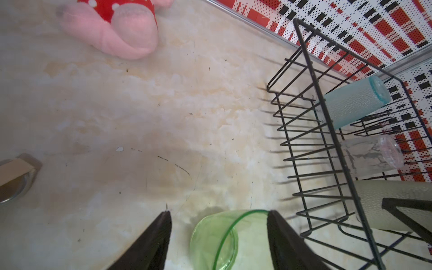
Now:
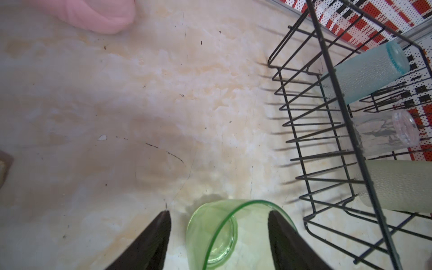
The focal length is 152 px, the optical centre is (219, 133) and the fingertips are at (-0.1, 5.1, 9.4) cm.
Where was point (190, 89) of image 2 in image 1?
[198, 109]
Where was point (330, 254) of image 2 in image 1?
out of view
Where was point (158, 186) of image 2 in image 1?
[166, 197]
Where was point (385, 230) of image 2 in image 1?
[371, 241]
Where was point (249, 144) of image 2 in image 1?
[249, 161]
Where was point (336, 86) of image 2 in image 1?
[326, 114]
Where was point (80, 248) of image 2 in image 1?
[92, 252]
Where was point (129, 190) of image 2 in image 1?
[140, 198]
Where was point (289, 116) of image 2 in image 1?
[286, 137]
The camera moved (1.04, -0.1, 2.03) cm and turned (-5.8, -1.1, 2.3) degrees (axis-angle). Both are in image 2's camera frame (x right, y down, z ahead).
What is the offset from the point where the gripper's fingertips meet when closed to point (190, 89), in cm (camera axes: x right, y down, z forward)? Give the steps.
Match in image 1: (198, 109)
Lens distortion: small
With the camera's turn undone = (198, 109) rotated by (5.8, 1.1, -2.3) degrees = (199, 94)
Shift in x = 199 - 190 = 9 px, too small to triangulate
Depth by eye: about 21.2 cm
Right of the camera: about -4.1 cm
Down from the camera: about -5.7 cm
Offset = (right, down, depth) - fingertips = (-4.1, -5.7, 21.2) - (-0.1, 5.1, 9.4) = (-4.0, -10.8, 11.8) cm
Would closing now pinch that exact spot? no
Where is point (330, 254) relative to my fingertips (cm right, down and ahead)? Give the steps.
Match in image 1: out of view, so can't triangulate
Depth by eye: about 24.6 cm
Right of the camera: about 18.0 cm
Down from the camera: about 18.3 cm
Offset = (right, down, depth) - fingertips = (18.0, 18.3, 24.6) - (-0.1, 5.1, 9.4) = (18.1, 13.2, 15.2) cm
Would closing now pinch that exact spot? no
